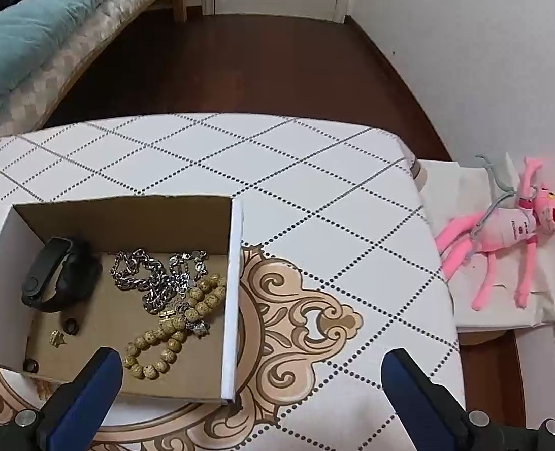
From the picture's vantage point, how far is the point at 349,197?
0.981 feet

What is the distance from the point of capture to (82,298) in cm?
20.7

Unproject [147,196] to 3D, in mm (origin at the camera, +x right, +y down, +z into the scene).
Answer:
(-82, -20, 187)

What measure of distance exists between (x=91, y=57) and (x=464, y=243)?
3.136 ft

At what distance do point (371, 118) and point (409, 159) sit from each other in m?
0.844

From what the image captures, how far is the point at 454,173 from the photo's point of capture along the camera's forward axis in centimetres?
68.4

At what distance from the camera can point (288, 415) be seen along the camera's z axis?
185 millimetres

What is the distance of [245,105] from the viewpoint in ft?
3.644

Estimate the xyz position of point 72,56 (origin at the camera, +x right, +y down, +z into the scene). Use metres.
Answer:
(-0.429, -0.389, 0.504)

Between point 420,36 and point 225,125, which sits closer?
point 225,125

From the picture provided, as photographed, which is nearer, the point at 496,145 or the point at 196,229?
the point at 196,229

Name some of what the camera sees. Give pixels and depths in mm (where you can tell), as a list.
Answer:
- black smart band (58,280)
- table (304,181): 304 mm
- pink plush toy (508,231): 556 mm
- beige bead bracelet (175,333)
- silver chain (157,277)

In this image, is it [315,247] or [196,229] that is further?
[315,247]

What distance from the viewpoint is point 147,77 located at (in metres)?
1.196

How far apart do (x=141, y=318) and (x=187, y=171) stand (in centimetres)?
15.0

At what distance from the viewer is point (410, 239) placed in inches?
11.03

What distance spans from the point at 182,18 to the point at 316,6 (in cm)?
87.1

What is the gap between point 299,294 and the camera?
0.237 meters
